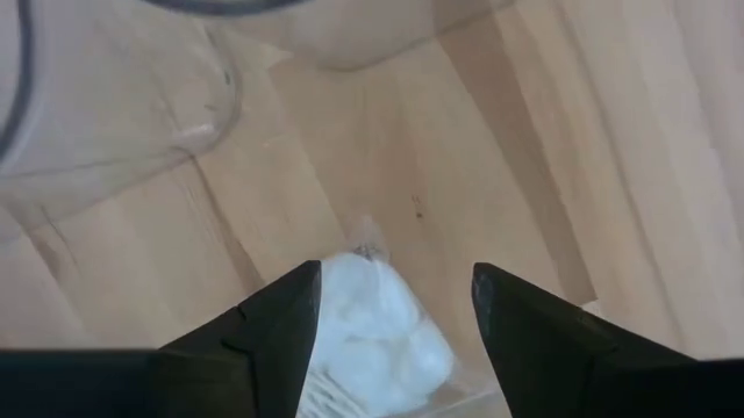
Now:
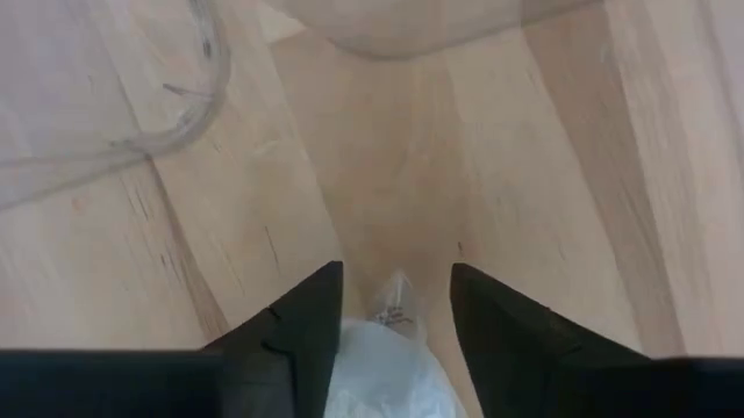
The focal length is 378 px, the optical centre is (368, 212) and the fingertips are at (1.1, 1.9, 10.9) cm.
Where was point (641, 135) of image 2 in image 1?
[533, 111]
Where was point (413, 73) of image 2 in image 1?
[368, 79]
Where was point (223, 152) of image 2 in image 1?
[243, 148]
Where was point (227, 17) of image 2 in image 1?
[236, 55]
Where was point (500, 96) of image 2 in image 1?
[429, 88]
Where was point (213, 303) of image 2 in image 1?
[247, 259]
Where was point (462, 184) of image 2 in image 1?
[410, 155]
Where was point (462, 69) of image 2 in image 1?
[402, 72]
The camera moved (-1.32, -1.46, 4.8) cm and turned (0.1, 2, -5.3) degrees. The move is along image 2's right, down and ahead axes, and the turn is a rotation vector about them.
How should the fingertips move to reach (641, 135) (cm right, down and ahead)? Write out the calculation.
In image 1: (533, 111)
Lens distortion: small
Without the rotation = (533, 111) rotated by (-0.1, -2, 5.3) degrees = (526, 128)
Parallax in x = 526 - 641 = -115 px
Pixels from centre = 526 - 368 = 158 px
Depth = (focal length * move right - pixels from centre * move ahead) / parallax = (378 * (-1.32) - 158 * 4.8) / (-115) = (-498.96 - 758.4) / (-115) = -1257.36 / (-115) = 10.9 cm
Right of the camera = (x - centre x) * depth / focal length = (641 - 368) * 10.9 / 378 = 7.9 cm
Down from the camera = (y - centre y) * depth / focal length = (135 - 212) * 10.9 / 378 = -2.2 cm
From the fingertips = (right, down, depth) - fingertips = (7.9, -2.2, 10.9) - (1.1, 1.9, 10.9) = (6.8, -4.1, 0.0) cm
Between the fingers? no
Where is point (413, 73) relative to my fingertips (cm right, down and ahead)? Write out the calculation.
In image 1: (368, 79)
Lens distortion: small
Without the rotation = (368, 79) rotated by (-0.1, -2, 5.3) degrees = (367, 80)
Parallax in x = 367 - 413 = -46 px
Pixels from centre = 367 - 368 = -1 px
Depth = (focal length * move right - pixels from centre * move ahead) / parallax = (378 * (-1.32) - (-1) * 4.8) / (-46) = (-498.96 - (-4.8)) / (-46) = -494.16 / (-46) = 10.7 cm
Right of the camera = (x - centre x) * depth / focal length = (413 - 368) * 10.7 / 378 = 1.3 cm
Down from the camera = (y - centre y) * depth / focal length = (73 - 212) * 10.7 / 378 = -3.9 cm
From the fingertips = (right, down, depth) - fingertips = (1.3, -3.9, 10.7) - (1.1, 1.9, 10.9) = (0.2, -5.8, -0.2) cm
Between the fingers? no
